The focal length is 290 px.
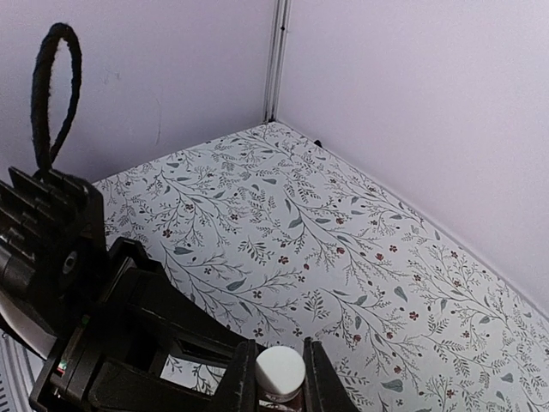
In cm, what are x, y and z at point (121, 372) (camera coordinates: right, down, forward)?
(-6.0, 6.5, 9.0)

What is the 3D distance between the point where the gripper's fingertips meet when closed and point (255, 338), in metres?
0.305

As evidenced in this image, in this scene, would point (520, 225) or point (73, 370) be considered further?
point (520, 225)

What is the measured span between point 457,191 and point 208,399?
0.605 metres

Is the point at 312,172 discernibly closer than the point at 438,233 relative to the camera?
No

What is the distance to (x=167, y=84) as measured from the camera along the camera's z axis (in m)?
0.624

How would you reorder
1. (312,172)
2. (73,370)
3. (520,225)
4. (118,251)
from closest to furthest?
(73,370), (118,251), (520,225), (312,172)

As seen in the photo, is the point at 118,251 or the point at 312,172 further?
the point at 312,172

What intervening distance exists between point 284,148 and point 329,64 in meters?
0.243

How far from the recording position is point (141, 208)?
526 mm

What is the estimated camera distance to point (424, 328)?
15.47 inches

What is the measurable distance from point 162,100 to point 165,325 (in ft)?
2.123

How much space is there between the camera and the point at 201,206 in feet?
1.802

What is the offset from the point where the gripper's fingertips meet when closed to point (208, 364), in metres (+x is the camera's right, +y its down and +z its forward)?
(-0.038, 0.035, 0.046)

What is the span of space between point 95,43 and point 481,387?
92.3 cm

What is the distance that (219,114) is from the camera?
778mm

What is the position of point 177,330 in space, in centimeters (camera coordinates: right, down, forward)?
(-4.2, 5.4, 11.1)

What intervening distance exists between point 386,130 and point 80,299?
0.655 meters

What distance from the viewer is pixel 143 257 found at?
14.4 cm

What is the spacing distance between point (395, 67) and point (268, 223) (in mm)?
417

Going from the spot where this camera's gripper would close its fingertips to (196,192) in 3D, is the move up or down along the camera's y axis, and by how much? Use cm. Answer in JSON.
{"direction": "up", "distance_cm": 7.5}

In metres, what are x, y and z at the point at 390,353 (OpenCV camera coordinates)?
(0.166, 0.214, 0.362)

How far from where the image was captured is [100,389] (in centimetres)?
8.2

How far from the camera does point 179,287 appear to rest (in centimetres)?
41.3

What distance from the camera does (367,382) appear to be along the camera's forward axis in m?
0.329

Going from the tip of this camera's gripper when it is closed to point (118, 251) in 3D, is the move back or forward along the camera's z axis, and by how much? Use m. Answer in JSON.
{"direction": "forward", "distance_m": 0.041}

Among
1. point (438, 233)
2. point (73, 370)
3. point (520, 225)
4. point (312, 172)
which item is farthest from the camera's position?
point (312, 172)
